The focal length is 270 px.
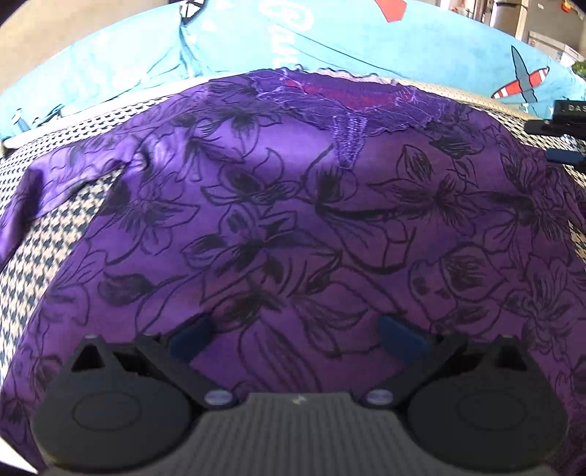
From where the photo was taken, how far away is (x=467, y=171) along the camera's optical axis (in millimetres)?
220

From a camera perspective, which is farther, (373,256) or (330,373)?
(373,256)

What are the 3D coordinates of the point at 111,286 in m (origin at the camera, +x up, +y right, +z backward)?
(-0.024, -0.131, -0.157)

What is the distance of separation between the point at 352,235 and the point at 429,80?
37.4 centimetres

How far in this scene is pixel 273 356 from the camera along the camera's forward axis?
0.135m

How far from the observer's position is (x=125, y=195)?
213 millimetres

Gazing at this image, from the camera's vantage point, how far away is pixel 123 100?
355mm

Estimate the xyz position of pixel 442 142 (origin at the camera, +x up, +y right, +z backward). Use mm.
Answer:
(116, 151, -243)

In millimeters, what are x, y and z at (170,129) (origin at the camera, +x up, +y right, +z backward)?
(124, -128, -232)

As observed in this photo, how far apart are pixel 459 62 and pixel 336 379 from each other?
510 millimetres

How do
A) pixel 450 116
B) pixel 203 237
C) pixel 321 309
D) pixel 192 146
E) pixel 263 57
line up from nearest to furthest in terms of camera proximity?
pixel 321 309
pixel 203 237
pixel 192 146
pixel 450 116
pixel 263 57

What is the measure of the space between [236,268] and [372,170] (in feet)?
0.461

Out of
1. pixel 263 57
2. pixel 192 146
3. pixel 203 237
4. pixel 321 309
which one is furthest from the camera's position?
pixel 263 57

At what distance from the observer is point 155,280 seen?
0.530ft

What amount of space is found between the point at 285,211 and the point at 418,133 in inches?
6.75

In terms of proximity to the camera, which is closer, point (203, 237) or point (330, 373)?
point (330, 373)

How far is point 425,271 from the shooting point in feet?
0.534

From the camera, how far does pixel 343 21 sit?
1.000 feet

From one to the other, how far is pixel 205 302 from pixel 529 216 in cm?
28.0

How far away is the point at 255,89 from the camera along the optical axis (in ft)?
0.983

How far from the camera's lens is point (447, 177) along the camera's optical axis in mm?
216

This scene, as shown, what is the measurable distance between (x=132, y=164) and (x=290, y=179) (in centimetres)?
16.7

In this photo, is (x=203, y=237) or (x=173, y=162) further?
(x=173, y=162)
